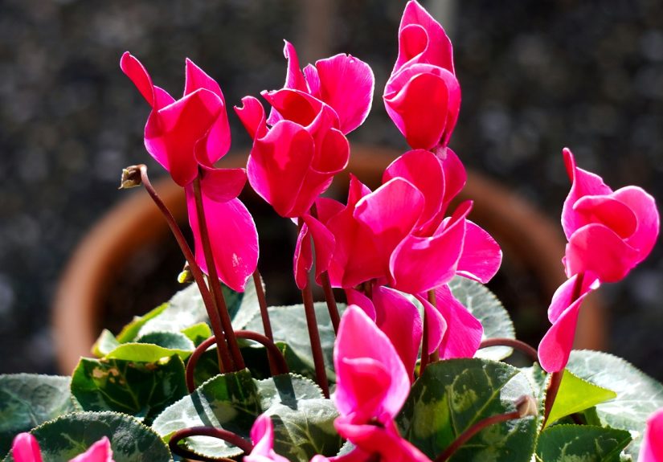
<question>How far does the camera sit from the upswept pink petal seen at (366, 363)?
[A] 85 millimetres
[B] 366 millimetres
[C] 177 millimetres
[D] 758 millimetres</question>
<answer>[B]</answer>
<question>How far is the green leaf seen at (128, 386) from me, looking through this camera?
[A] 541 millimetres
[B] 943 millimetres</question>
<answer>[A]</answer>
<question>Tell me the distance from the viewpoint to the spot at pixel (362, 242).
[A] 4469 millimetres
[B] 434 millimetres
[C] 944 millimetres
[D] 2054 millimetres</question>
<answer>[B]</answer>
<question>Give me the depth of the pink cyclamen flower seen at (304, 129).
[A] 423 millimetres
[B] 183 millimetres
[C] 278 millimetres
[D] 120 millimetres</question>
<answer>[A]</answer>
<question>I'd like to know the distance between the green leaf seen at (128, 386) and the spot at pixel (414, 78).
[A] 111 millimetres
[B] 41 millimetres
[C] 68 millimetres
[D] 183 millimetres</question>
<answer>[D]</answer>
